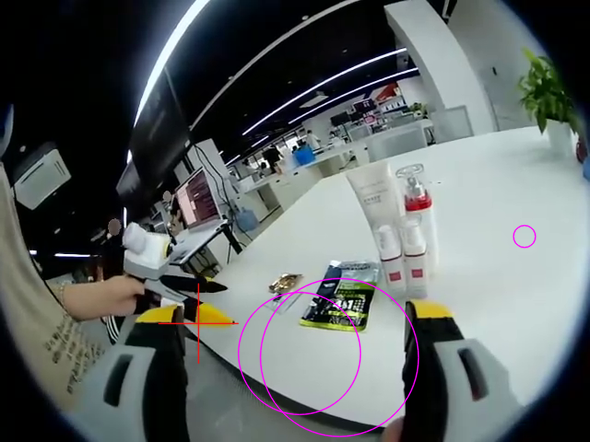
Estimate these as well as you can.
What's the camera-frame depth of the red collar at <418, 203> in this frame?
0.20 m
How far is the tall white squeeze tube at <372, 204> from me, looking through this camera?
0.24 m
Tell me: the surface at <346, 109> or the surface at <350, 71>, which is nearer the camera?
the surface at <350, 71>
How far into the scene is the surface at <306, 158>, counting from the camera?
2.95 m
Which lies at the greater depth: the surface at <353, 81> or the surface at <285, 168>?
the surface at <353, 81>
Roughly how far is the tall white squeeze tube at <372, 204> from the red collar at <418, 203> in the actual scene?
0.06 m
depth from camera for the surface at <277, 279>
0.45 m
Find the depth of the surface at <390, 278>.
0.22 m
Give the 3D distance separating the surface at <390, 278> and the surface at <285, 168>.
3.04 m
